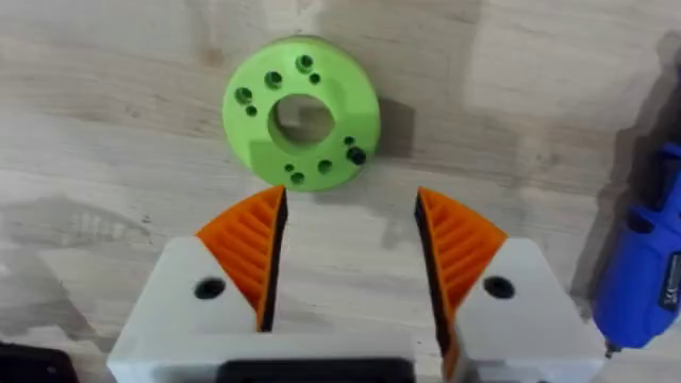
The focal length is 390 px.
Which one is more in the foreground, point (609,128) or point (514,275)? Point (514,275)
Along the viewing direction, how far away is point (52,101)? 20.3 cm
What is the direct line distance between point (342,347) and point (609,128)? 18.0 cm
Can you tell me which is farther away, point (342,347) or point (625,55)? Point (625,55)
What's the range from the camera to point (480,111)? 19.3 cm
Any idea how far point (514,275) is from point (625,55)? 12.5 cm
What is the true 3D distance from point (657,151) to point (480,111)? 8.2 cm
Give me the depth of point (657,151). 18.1 cm
